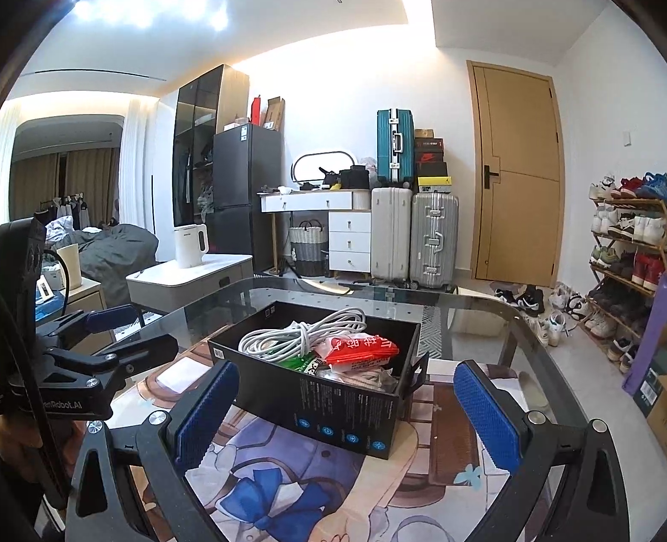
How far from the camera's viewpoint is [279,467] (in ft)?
0.522

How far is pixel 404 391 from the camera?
0.172 meters

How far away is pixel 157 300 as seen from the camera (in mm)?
1028

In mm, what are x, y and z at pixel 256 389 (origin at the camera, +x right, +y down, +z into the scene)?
(-68, 100, 201)

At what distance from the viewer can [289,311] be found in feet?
1.005

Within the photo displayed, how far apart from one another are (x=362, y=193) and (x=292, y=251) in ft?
2.783

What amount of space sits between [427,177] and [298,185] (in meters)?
1.211

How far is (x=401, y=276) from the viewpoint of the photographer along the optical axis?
6.360 ft

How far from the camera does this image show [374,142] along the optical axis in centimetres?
217.4

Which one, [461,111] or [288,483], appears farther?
[461,111]

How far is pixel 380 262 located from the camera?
6.486 ft

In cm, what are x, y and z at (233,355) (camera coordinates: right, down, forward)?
(-8.5, 7.0, 20.2)

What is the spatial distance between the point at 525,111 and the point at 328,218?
215.1 centimetres

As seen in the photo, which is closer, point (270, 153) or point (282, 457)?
point (282, 457)

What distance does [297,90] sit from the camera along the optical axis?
2272 millimetres

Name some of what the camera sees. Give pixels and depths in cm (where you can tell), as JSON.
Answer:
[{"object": "cable", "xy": [304, 336]}, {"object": "packet", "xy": [360, 348], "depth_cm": 18.7}, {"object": "box", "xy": [334, 403], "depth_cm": 16.8}]

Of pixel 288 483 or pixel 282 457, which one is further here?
pixel 282 457

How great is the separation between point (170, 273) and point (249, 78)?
8.655 feet
